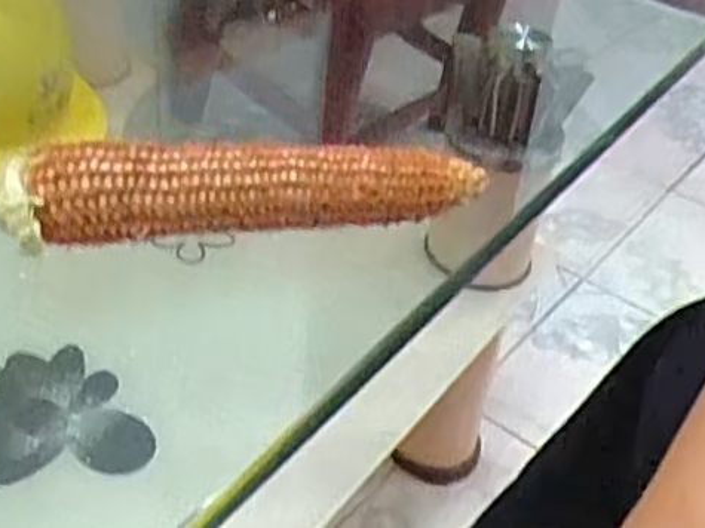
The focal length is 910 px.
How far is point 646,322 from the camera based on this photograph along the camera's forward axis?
115.7 centimetres

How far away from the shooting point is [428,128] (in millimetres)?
1481

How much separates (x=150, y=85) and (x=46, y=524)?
2.019 feet

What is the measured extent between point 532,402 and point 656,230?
45.8 cm

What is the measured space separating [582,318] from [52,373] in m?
0.714

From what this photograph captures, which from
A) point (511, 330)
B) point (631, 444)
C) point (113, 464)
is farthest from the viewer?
point (511, 330)

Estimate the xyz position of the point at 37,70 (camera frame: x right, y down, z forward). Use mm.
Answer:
(-274, -169, 803)

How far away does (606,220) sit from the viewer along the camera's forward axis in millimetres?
1332

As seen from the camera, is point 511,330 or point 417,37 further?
point 417,37

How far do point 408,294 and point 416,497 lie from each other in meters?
0.246

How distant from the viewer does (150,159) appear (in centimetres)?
39.5

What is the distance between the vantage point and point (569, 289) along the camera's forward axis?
46.24 inches

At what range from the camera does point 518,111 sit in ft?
2.174

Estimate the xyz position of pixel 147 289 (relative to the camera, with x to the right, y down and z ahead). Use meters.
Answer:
(-0.148, 0.019, 0.663)

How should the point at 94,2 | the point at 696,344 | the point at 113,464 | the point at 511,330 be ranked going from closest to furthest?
1. the point at 696,344
2. the point at 113,464
3. the point at 94,2
4. the point at 511,330

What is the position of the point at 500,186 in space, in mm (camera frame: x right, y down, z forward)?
(115, -60, 699)

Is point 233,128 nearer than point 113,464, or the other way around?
point 113,464

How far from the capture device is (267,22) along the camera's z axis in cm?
121.4

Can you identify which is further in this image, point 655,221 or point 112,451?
point 655,221

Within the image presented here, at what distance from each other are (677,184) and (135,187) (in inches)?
48.80

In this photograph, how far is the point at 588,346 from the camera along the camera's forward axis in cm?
108.5

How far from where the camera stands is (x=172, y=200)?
1.285ft

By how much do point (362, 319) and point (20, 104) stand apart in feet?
1.187
